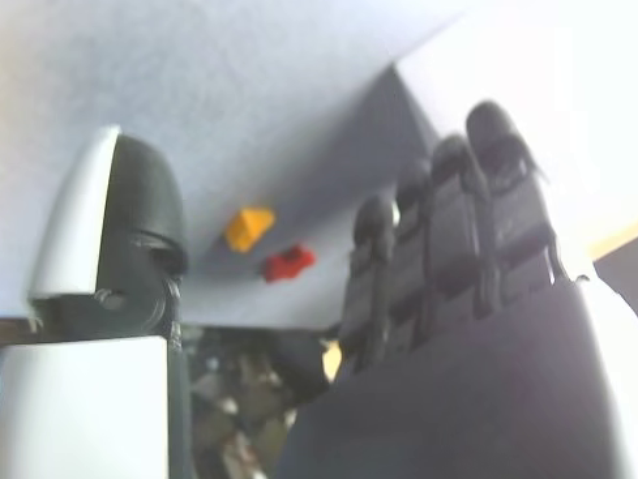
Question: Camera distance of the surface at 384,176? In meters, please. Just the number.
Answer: 0.425

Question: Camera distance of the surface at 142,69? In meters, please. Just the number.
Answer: 0.227

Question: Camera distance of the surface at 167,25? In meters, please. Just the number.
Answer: 0.213

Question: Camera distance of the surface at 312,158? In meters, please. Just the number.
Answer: 0.349

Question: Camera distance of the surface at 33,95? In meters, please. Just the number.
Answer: 0.216

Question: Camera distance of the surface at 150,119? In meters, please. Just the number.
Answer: 0.255

